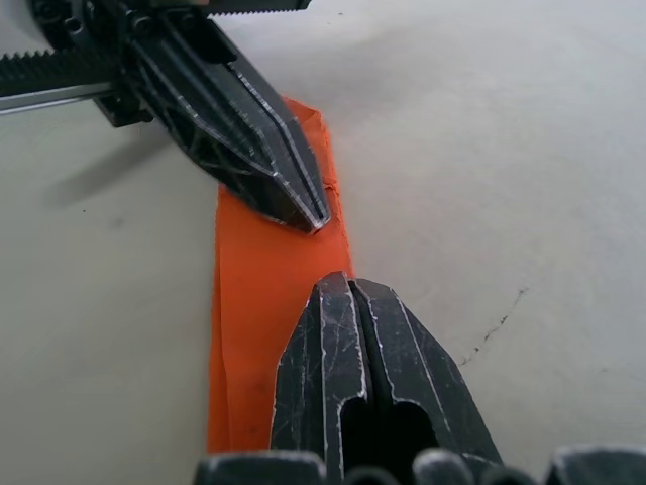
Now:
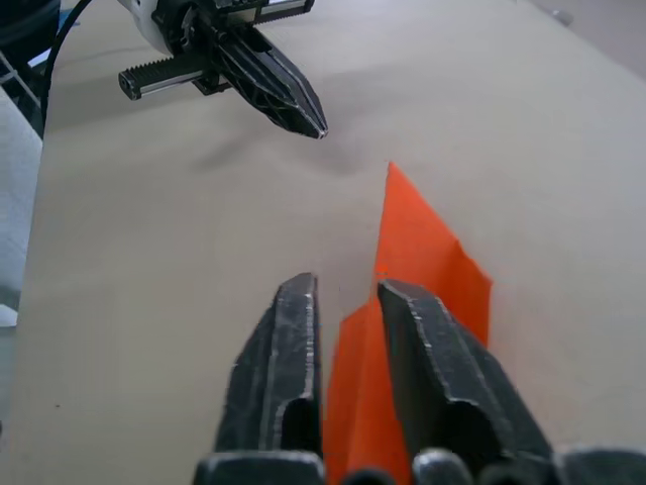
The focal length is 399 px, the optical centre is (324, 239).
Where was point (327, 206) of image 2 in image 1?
hidden
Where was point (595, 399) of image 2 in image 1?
[593, 242]
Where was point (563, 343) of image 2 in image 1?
[540, 192]
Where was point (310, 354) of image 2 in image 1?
on the gripper
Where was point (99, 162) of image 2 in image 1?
out of view
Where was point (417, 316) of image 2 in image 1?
on the gripper
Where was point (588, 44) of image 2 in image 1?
out of view
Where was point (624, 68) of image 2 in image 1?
out of view
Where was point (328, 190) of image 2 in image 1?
hidden
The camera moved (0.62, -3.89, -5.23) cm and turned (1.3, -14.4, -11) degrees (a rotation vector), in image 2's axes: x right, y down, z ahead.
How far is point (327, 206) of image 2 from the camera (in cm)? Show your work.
Same point in image 1: hidden, so can't triangulate
Depth ≈ 21.5 cm
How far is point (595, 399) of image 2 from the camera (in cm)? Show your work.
Same point in image 1: (593, 242)
Lens distortion: small
With the camera's turn undone = (593, 242) rotated by (-1.3, 14.4, 11) degrees = (765, 328)
Parallax in x = 765 - 595 = 170 px
Pixels from centre = 765 - 324 = 441 px
Depth = (focal length * move right - pixels from centre * move ahead) / parallax = (399 * 0.62 - 441 * (-5.23)) / 170 = (247.38 - (-2306.43)) / 170 = 2553.81 / 170 = 15.0 cm
